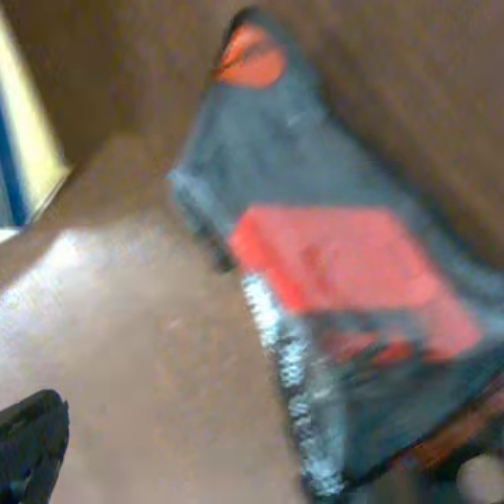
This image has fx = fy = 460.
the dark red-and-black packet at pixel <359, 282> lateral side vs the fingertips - Right.
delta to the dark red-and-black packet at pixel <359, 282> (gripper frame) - 17 mm right; 21 mm up; 20 mm forward.
